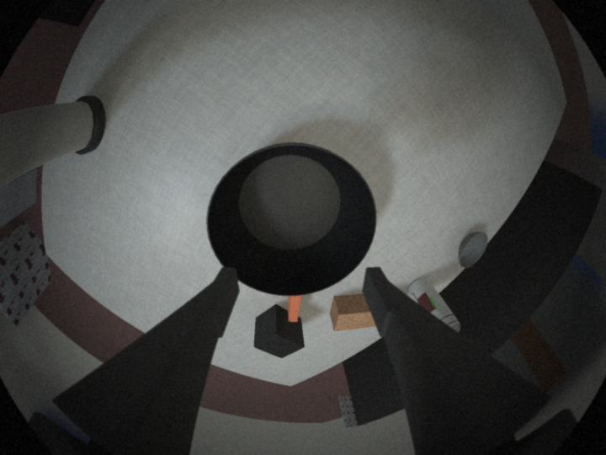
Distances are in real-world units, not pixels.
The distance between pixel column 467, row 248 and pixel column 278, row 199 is 392 mm.
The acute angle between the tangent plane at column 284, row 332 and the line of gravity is 0 deg.
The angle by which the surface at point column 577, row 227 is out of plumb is 0 deg.
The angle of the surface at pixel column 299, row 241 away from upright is 90 deg.
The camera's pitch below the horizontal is 61 deg.
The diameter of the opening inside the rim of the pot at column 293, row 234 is 171 mm.
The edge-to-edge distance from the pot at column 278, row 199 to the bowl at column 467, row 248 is 245 mm.
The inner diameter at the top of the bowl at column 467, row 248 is 82 mm.
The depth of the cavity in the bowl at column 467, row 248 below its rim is 21 mm.
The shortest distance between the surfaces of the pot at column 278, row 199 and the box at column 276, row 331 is 99 mm.
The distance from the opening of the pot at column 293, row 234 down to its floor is 72 mm.
